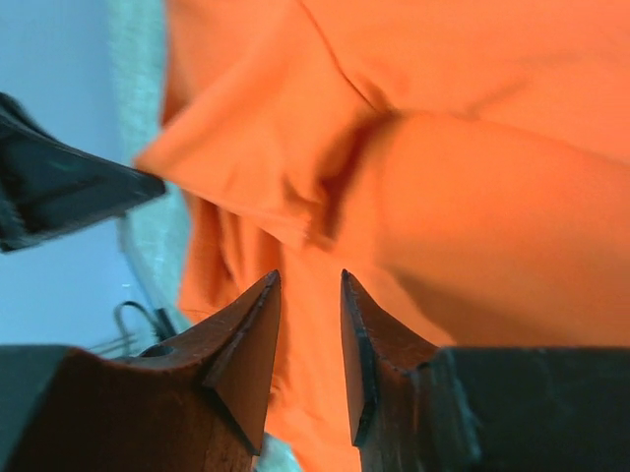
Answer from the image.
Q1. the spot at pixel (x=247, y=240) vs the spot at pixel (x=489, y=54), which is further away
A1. the spot at pixel (x=247, y=240)

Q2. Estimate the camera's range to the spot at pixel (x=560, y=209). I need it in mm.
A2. 101 mm

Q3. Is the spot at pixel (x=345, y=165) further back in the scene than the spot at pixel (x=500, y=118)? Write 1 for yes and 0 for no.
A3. 1

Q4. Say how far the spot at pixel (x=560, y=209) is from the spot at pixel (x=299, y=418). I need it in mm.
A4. 208 mm

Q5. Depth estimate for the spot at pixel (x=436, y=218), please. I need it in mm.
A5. 133 mm

